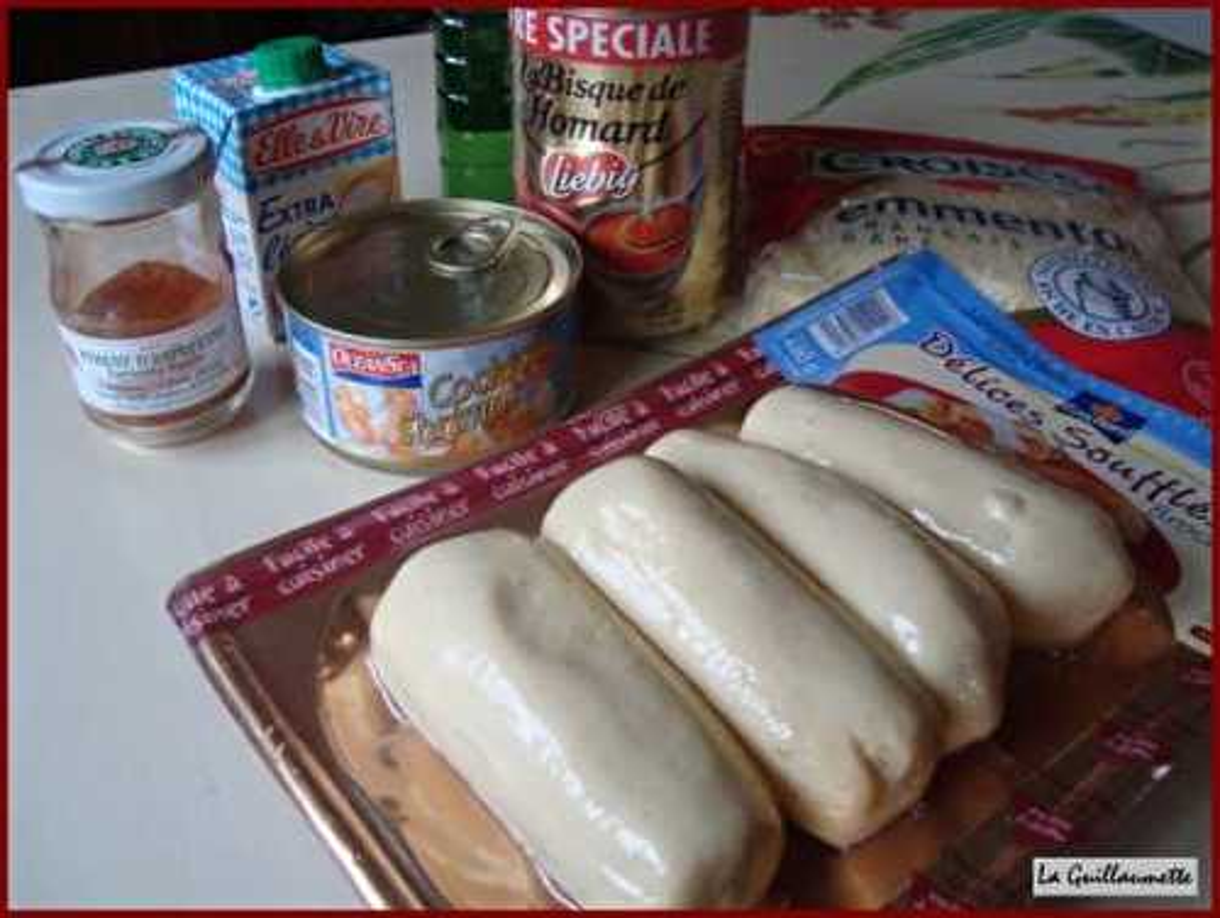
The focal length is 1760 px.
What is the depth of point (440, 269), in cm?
51.5
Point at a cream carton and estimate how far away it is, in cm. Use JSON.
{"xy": [289, 152], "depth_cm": 52.5}
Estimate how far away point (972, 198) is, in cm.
59.3
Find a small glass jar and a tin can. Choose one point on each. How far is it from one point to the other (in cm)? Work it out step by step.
Small glass jar: at (140, 277), depth ≈ 51.0 cm
Tin can: at (635, 155), depth ≈ 51.4 cm
Offset in the image plane ≈ 14.8 cm
Depth offset = 51.4 − 51.0 = 0.4 cm
Straight-line distance = √(offset in the image plane² + depth offset²) = √(14.8² + 0.4²) = 14.8 cm
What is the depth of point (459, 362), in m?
0.48
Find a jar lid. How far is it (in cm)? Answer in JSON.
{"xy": [115, 169], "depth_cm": 47.2}
